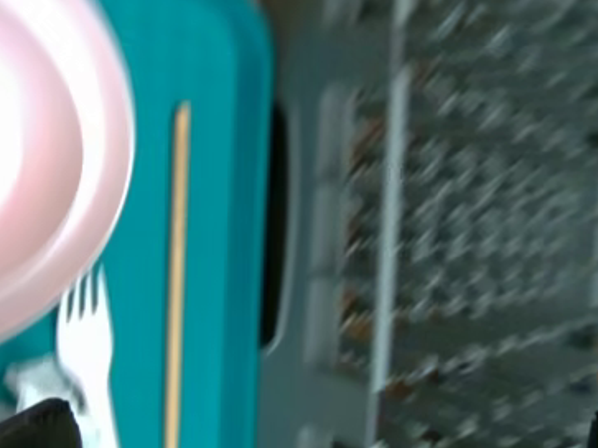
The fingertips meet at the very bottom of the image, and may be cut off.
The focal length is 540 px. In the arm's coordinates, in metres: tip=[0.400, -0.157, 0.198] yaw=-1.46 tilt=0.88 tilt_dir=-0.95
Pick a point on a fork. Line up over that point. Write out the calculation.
Fork: pixel (86, 330)
Where the gripper would land: (10, 295)
Gap right in the image ≈ 0.036 m
Gap up in the image ≈ -0.023 m
Image right, in the arm's axes = (cos(yaw), sin(yaw)) = (cos(-1.46), sin(-1.46)) = (0.111, -0.994)
Image up, in the arm's axes = (-sin(yaw), cos(yaw)) = (0.994, 0.111)
Move = gap right · image right + gap up · image up = 0.036 · (0.111, -0.994) + (-0.023) · (0.994, 0.111) = (-0.019, -0.038) m
Goal = tip + move = (0.400, -0.157) + (-0.019, -0.038) = (0.381, -0.195) m
Length of the move = √((-0.019)² + (-0.038)²) = 0.042 m
Already lined up (within 0.02 m)? 0.042 ≥ 0.02, so no
